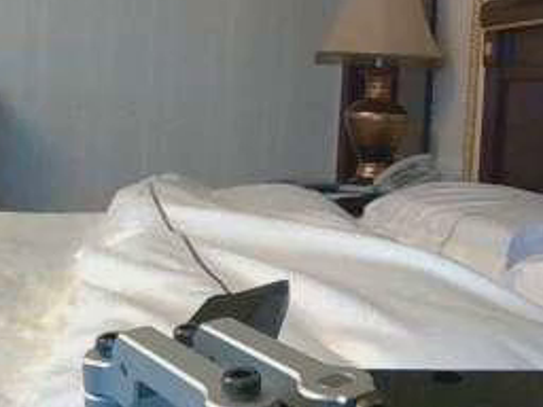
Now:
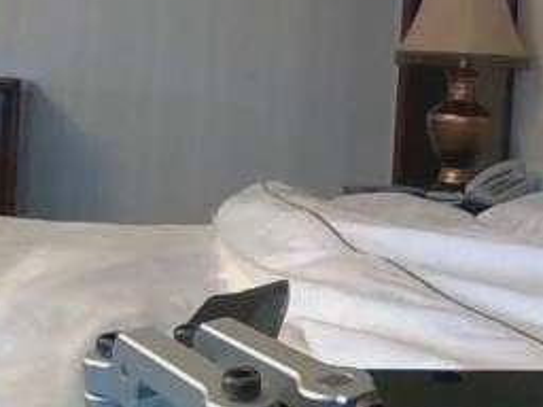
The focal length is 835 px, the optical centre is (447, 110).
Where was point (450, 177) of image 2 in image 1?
[367, 171]
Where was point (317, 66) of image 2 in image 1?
[262, 66]
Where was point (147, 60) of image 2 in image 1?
[95, 60]
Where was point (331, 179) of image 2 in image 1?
[277, 175]
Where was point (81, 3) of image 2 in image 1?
[30, 5]
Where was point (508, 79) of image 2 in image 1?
[426, 78]
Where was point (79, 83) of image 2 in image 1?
[28, 83]
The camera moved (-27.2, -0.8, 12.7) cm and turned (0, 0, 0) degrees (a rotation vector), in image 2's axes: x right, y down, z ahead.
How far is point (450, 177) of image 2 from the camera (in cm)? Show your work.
Match in image 1: (367, 171)
Lens distortion: small
Corrected for the turn = (367, 171) rotated by (0, 0, 0) degrees = (367, 171)
Shift in x = 367 - 450 = -83 px
Pixels from centre = 367 - 447 = -80 px
Depth = (focal length * move right - pixels from centre * move ahead) / shift = (835 * (-27.2) - (-80) * 12.7) / (-83) = (-22712 - (-1016)) / (-83) = -21696 / (-83) = 261.4 cm
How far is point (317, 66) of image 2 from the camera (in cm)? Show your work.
Match in image 1: (262, 66)
Lens distortion: small
Corrected for the turn = (262, 66) rotated by (0, 0, 0) degrees = (262, 66)
Shift in x = 262 - 317 = -55 px
Pixels from centre = 262 - 447 = -185 px
Depth = (focal length * move right - pixels from centre * move ahead) / shift = (835 * (-27.2) - (-185) * 12.7) / (-55) = (-22712 - (-2349.5)) / (-55) = -20362.5 / (-55) = 370.2 cm
